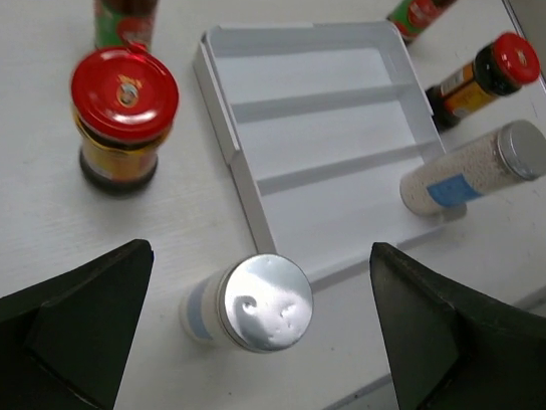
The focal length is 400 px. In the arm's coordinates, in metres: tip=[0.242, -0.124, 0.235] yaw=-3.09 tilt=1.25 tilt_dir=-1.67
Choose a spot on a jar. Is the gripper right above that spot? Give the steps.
Jar: at (513, 156)
Going straight down, the gripper lands at: (159, 300)
Error right in the image ≈ 0.275 m
Error up in the image ≈ 0.125 m
Image right, in the arm's axes = (cos(yaw), sin(yaw)) = (cos(-3.09), sin(-3.09)) = (-0.999, -0.052)
Image up, in the arm's axes = (-sin(yaw), cos(yaw)) = (0.052, -0.999)
Move = error right × image right + error up × image up = 0.275 × (-0.999, -0.052) + 0.125 × (0.052, -0.999) = (-0.268, -0.139) m
Goal = tip + move = (0.242, -0.124) + (-0.268, -0.139) = (-0.026, -0.263) m
Distance to move = √((-0.268)² + (-0.139)²) = 0.302 m
Lined up (within 0.02 m)? 0.302 ≥ 0.02, so no
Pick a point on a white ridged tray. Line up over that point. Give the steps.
White ridged tray: at (318, 109)
Going straight down, the gripper lands at: (159, 300)
Error right in the image ≈ 0.161 m
Error up in the image ≈ 0.228 m
Image right, in the arm's axes = (cos(yaw), sin(yaw)) = (cos(-3.09), sin(-3.09)) = (-0.999, -0.052)
Image up, in the arm's axes = (-sin(yaw), cos(yaw)) = (0.052, -0.999)
Move = error right × image right + error up × image up = 0.161 × (-0.999, -0.052) + 0.228 × (0.052, -0.999) = (-0.149, -0.236) m
Goal = tip + move = (0.242, -0.124) + (-0.149, -0.236) = (0.093, -0.360) m
Distance to move = √((-0.149)² + (-0.236)²) = 0.279 m
Lined up before moving (within 0.02 m)? 0.279 ≥ 0.02, so no
